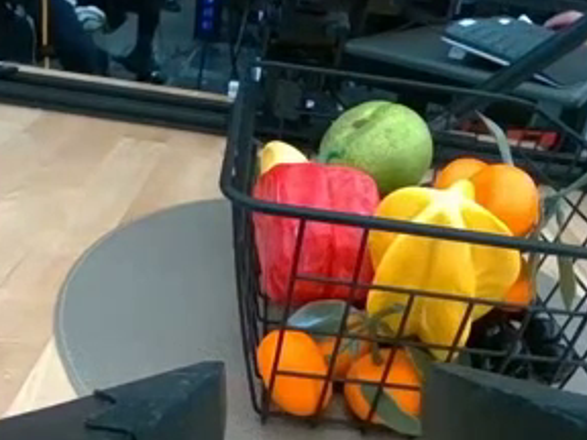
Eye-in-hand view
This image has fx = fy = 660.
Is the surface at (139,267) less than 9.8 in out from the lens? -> no
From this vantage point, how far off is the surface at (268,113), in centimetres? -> Depth: 74 cm.
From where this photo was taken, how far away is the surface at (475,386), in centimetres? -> Around 9 cm.
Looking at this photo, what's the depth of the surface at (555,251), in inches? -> 11 in.
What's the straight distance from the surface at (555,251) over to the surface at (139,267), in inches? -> ~11 in
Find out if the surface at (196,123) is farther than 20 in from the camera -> yes
